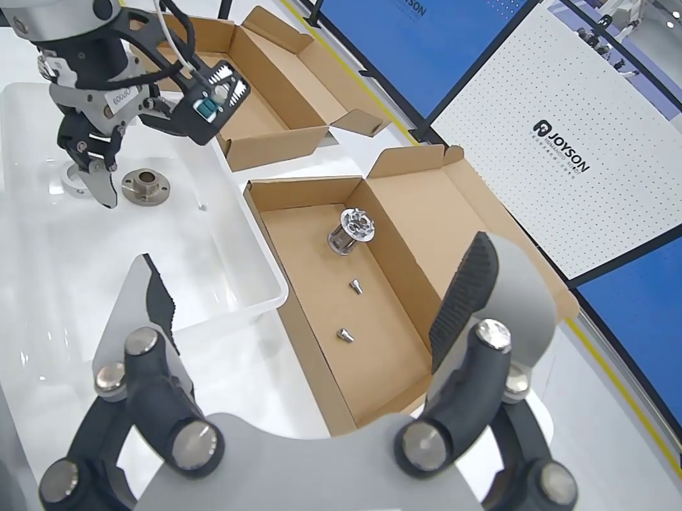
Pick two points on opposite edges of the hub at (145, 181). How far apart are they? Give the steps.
Physical span ≈ 4.8 cm
Edge pixels: (145, 168), (145, 206)
Span in the image = 206 - 168 = 38 px
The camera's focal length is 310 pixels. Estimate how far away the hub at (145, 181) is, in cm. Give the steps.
Distance = focal length × physical span / span in the image = 310 × 4.8 / 38 = 39.2 cm
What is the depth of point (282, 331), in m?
0.36
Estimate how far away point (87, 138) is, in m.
0.26
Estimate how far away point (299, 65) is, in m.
0.74
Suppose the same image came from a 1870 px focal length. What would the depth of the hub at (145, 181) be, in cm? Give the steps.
Distance = focal length × physical span / span in the image = 1870 × 4.8 / 38 = 236.2 cm
